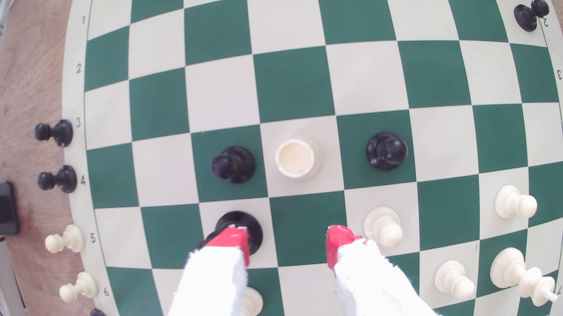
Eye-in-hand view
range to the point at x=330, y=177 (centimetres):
17.8
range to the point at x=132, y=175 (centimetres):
18.7
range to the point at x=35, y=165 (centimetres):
19.5
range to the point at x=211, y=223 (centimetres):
18.4
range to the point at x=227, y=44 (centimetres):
17.9
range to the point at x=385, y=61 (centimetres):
17.3
